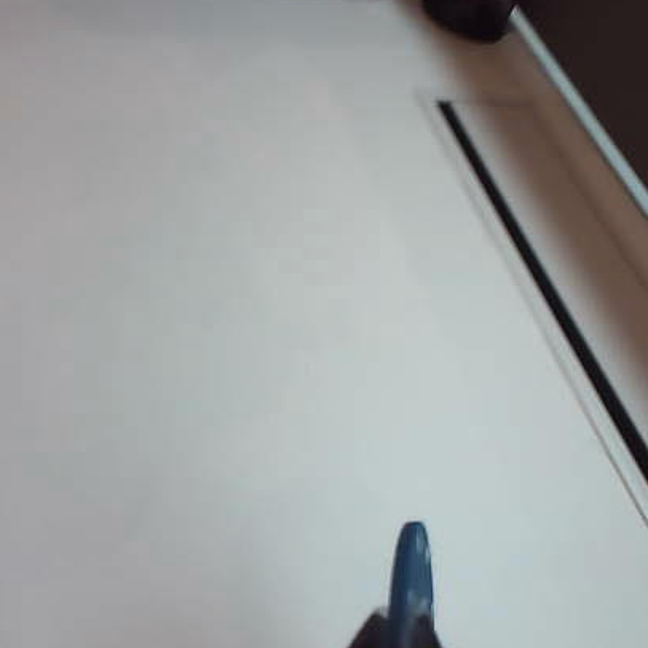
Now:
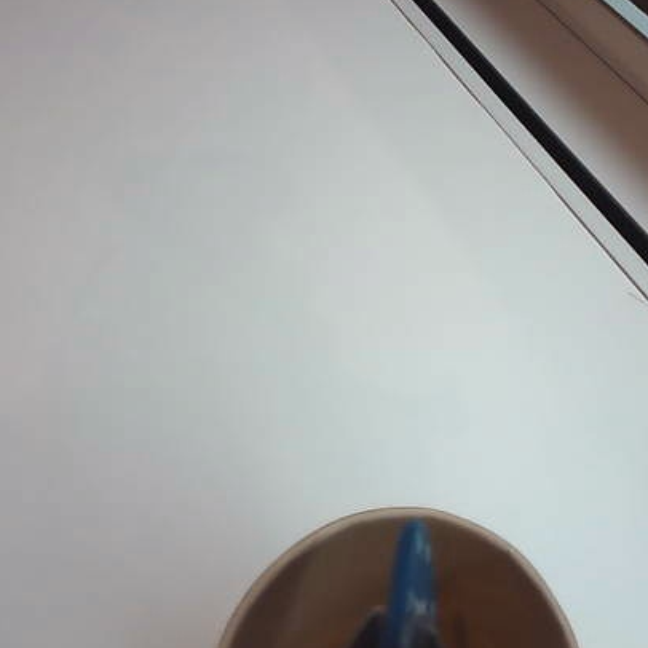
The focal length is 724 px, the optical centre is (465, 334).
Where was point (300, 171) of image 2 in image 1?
[335, 277]
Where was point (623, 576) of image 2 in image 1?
out of view
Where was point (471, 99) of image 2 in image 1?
[486, 233]
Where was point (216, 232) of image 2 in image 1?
[258, 324]
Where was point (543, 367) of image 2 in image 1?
[514, 497]
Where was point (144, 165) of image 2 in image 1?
[202, 247]
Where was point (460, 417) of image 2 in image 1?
[442, 531]
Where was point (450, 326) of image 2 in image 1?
[444, 446]
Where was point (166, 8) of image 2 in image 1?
[234, 94]
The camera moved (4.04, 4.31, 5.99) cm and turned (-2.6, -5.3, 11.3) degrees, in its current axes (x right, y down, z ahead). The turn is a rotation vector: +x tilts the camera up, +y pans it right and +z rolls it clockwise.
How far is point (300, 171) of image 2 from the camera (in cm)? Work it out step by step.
Match in image 1: (335, 277)
Lens distortion: small
Without the rotation = (335, 277) rotated by (2.6, 5.3, -11.3) degrees = (391, 265)
Shift in y = 265 - 171 = 94 px
Pixels from centre = 265 - 334 = -69 px
Depth = (focal length * move down - pixels from centre * move ahead) / shift = (724 * 4.31 - (-69) * 5.99) / 94 = (3120.44 - (-413.31)) / 94 = 3533.75 / 94 = 37.6 cm
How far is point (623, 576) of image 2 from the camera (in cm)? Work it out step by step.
Match in image 1: out of view, so can't triangulate
Depth by eye ≈ 26.0 cm
